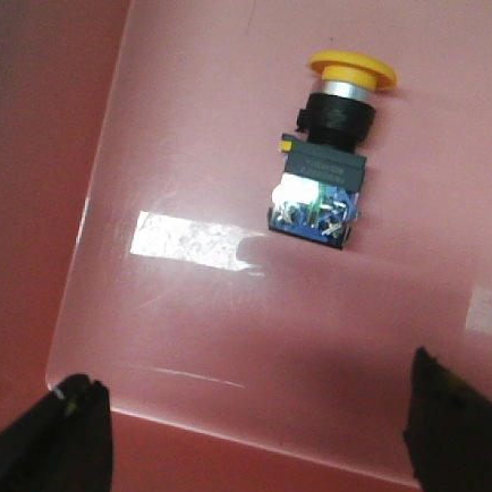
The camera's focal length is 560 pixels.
Using the gripper's own axes, the move from the fingertips to the yellow-capped push button seen at <328, 152> is 3.0 centimeters right, 3.1 centimeters up and 13.3 centimeters forward.
